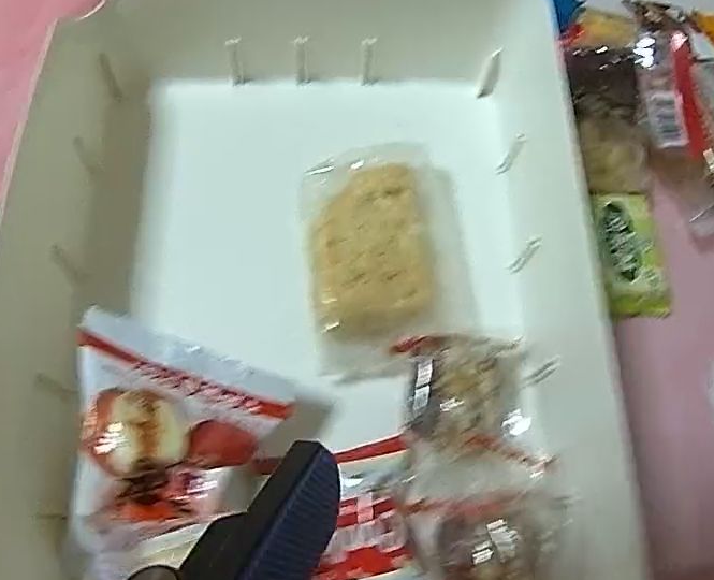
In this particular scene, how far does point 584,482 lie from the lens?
0.24m

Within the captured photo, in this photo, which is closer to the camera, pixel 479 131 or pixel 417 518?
pixel 417 518

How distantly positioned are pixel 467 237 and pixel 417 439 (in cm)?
11.1

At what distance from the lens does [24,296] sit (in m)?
0.26

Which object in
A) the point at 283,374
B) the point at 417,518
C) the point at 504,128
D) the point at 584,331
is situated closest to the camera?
the point at 584,331

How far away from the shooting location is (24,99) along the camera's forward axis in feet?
1.67

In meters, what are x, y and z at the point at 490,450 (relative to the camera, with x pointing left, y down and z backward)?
(-0.056, 0.070, -0.276)

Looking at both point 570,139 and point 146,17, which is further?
point 146,17

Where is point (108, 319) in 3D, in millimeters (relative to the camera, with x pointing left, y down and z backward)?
(107, 12, -268)

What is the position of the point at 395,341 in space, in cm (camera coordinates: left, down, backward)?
(-1.7, 2.3, -30.1)

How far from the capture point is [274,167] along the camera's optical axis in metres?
0.35

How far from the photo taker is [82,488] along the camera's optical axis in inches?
9.53

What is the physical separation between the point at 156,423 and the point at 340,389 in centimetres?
9.3

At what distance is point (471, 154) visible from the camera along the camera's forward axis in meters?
0.35

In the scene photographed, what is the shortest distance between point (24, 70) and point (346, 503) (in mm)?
480

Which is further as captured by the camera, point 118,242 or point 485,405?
point 118,242

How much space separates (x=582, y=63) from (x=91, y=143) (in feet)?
0.87

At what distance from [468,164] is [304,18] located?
119 millimetres

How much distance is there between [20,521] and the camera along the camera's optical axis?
230 mm

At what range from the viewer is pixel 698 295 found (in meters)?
0.33

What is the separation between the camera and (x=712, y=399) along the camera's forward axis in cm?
30.7

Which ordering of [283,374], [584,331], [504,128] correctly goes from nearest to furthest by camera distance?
[584,331] → [283,374] → [504,128]

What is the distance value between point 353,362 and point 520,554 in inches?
4.57
